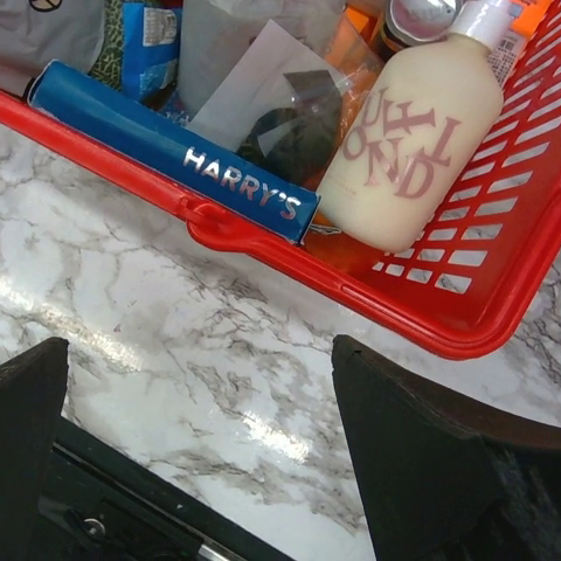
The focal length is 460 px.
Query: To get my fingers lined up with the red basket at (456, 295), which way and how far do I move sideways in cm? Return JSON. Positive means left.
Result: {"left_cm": -13.3}
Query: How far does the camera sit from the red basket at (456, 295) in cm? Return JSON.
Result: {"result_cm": 24.1}
